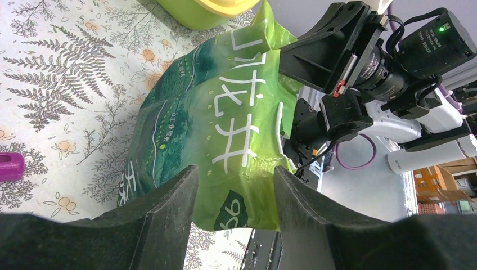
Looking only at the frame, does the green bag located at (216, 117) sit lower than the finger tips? no
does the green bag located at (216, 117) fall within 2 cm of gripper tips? no
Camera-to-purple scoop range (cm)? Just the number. 21.5
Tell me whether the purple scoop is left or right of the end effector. left
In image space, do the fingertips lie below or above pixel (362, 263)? above
